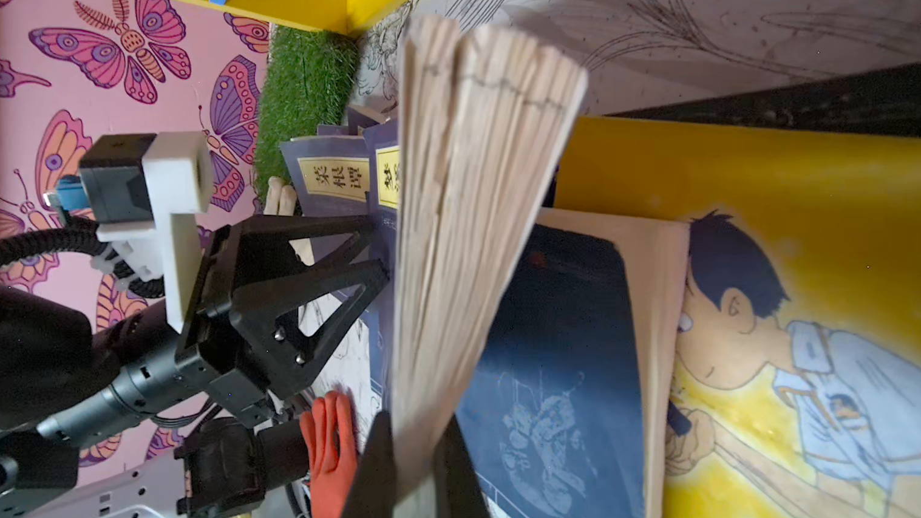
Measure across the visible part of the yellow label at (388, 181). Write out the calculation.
Actual span ≈ 3.4 cm
Opposite edges: (387, 147), (389, 206)
Span in the image = √((389 − 387)² + (206 − 147)²) = 59 px
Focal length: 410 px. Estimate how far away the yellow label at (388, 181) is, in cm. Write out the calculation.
Depth = focal length × actual span / span in the image = 410 × 3.4 / 59 = 23.6 cm
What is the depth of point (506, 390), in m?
0.17
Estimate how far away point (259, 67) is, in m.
0.77
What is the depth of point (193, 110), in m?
0.71
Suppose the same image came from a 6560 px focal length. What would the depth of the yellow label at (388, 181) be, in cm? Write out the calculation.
Depth = focal length × actual span / span in the image = 6560 × 3.4 / 59 = 378.0 cm
